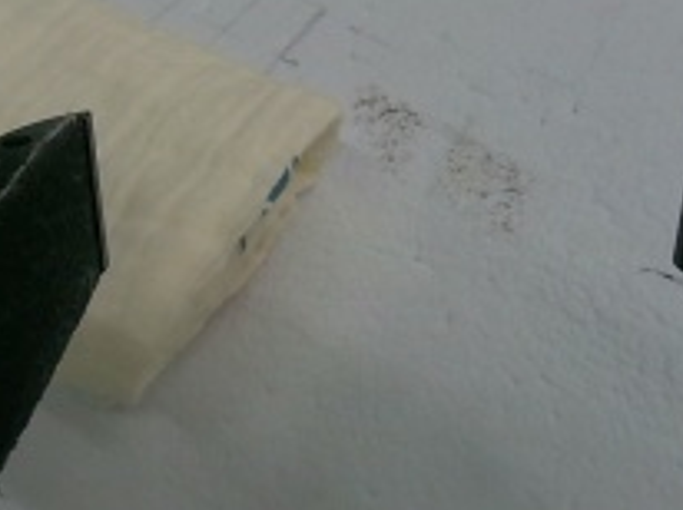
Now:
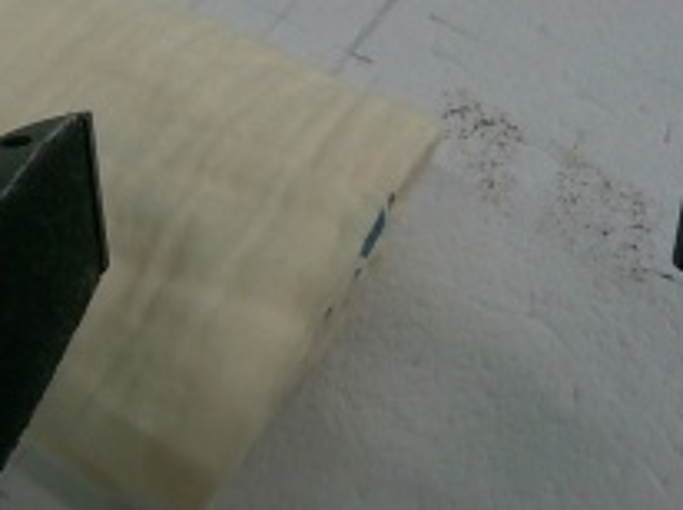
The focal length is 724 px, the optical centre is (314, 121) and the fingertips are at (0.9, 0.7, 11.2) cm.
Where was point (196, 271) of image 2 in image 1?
[142, 211]
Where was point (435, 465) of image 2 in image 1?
[330, 371]
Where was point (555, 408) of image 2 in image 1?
[431, 328]
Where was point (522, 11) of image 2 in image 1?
[427, 23]
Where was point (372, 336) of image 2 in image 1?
[285, 275]
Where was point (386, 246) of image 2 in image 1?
[296, 203]
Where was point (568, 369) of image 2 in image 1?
[445, 299]
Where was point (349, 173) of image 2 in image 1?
[263, 141]
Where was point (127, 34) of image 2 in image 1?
[96, 42]
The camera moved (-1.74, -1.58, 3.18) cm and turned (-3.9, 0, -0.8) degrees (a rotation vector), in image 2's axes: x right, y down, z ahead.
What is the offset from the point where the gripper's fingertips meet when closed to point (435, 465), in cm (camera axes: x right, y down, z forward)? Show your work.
Match in image 1: (330, 371)
Lens distortion: small
Corrected for the turn = (330, 371) rotated by (3.9, 0, 0.8) degrees = (327, 317)
Disparity in y = 317 - 465 = -148 px
Pixels from centre = 317 - 121 = 196 px
Depth = (focal length * move down - pixels from centre * move ahead) / disparity = (724 * (-1.58) - 196 * 3.18) / (-148) = (-1143.92 - 623.28) / (-148) = -1767.2 / (-148) = 11.9 cm
Right of the camera = (x - centre x) * depth / focal length = (435 - 314) * 11.9 / 724 = 2.0 cm
Down from the camera = (y - centre y) * depth / focal length = (465 - 121) * 11.9 / 724 = 5.7 cm
From the fingertips = (right, down, depth) - fingertips = (2.0, 5.7, 11.9) - (0.9, 0.7, 11.2) = (1.1, 5.0, 0.7) cm
Between the fingers? no
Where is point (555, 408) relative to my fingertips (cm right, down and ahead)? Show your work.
Match in image 1: (431, 328)
Lens distortion: small
Corrected for the turn = (431, 328) rotated by (3.9, 0, 0.8) degrees = (427, 277)
Disparity in y = 277 - 408 = -131 px
Pixels from centre = 277 - 121 = 156 px
Depth = (focal length * move down - pixels from centre * move ahead) / disparity = (724 * (-1.58) - 156 * 3.18) / (-131) = (-1143.92 - 496.08) / (-131) = -1640 / (-131) = 12.5 cm
Right of the camera = (x - centre x) * depth / focal length = (555 - 314) * 12.5 / 724 = 4.2 cm
Down from the camera = (y - centre y) * depth / focal length = (408 - 121) * 12.5 / 724 = 5.0 cm
From the fingertips = (right, down, depth) - fingertips = (4.2, 5.0, 12.5) - (0.9, 0.7, 11.2) = (3.3, 4.3, 1.3) cm
Between the fingers? no
